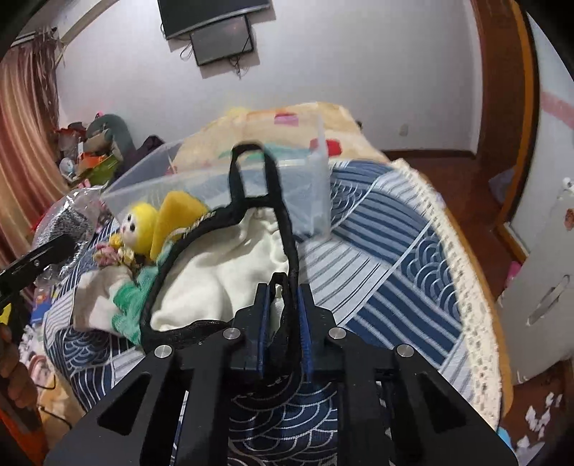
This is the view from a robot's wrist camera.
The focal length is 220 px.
Q: Tell me the distance between the camera and pixel (x=148, y=307). Use mm. Just the number.
A: 113
Q: Judging from the image, how far is pixel (x=148, y=307) from pixel (x=383, y=365)? Use mm. Just the number.
A: 127
Q: What's the 3D distance pixel (x=174, y=284) to pixel (x=351, y=58)? Use mm. Just the number.
A: 1663
Q: Guess how far pixel (x=393, y=79) is from the lens. Use mm. Just the number.
A: 1141
